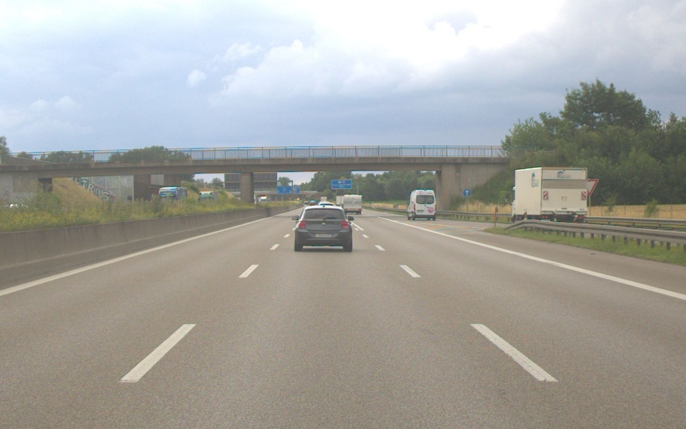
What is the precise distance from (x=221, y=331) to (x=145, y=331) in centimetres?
91

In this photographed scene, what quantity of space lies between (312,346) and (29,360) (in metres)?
3.07

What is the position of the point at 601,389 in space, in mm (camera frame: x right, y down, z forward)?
(2148, 1441, 12813)

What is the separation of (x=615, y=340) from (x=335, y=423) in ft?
24.0

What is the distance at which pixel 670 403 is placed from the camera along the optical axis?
39.2ft

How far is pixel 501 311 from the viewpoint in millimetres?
21652

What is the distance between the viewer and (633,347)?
16.5m

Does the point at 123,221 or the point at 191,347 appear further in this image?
the point at 123,221

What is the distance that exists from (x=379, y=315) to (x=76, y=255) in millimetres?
15500

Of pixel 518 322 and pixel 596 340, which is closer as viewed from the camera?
pixel 596 340

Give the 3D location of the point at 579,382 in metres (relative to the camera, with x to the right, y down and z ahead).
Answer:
(2.04, 1.43, 13.25)

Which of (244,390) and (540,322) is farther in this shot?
(540,322)

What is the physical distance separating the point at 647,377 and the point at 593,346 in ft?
9.90

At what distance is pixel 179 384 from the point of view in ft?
42.6

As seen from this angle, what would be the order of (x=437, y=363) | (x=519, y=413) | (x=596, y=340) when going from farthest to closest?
(x=596, y=340), (x=437, y=363), (x=519, y=413)

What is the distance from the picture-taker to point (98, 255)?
37.8 m

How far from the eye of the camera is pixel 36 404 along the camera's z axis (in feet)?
38.4

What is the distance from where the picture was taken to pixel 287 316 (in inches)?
806

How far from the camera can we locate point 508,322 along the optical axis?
19863 mm

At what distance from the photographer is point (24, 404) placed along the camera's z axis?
11.7 m

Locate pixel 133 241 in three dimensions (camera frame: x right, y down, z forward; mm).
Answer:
(-6139, 792, 45101)

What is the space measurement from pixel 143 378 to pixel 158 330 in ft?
16.2

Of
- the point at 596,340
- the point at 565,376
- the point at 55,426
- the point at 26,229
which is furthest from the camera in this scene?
the point at 26,229
